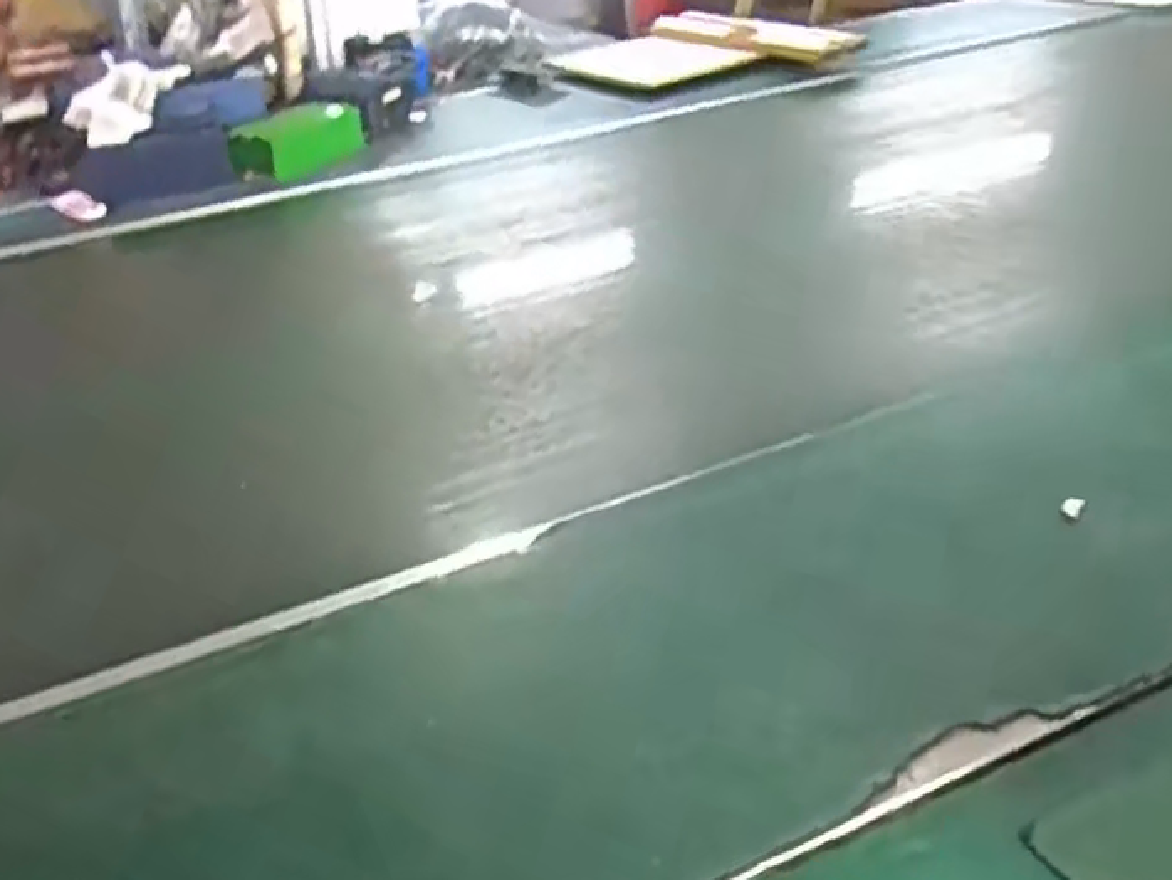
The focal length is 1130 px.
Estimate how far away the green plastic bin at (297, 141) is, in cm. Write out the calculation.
Edge pixels: (231, 163), (362, 120)
Actual size ≈ 18.8 cm
Apparent size = √((362 - 231)² + (163 - 120)²) = 138 px
Depth = focal length · actual size / apparent size = 1130 · 18.8 / 138 = 153.9 cm
